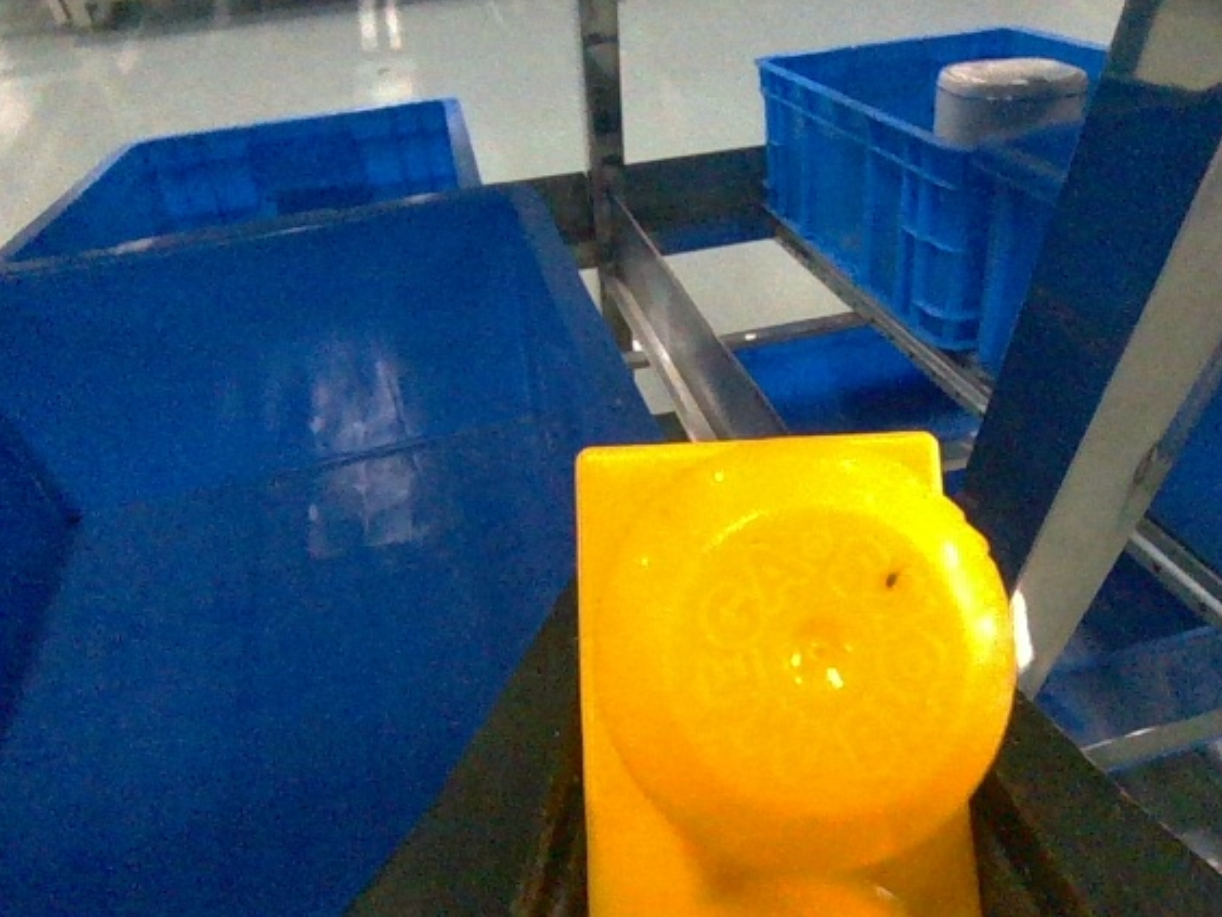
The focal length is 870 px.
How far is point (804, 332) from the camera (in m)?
0.866
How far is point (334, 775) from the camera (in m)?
0.410
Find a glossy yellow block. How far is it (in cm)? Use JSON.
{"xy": [798, 636], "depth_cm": 6.1}
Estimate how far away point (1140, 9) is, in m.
0.176
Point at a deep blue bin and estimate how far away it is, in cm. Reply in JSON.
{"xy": [269, 170], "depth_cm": 90.8}
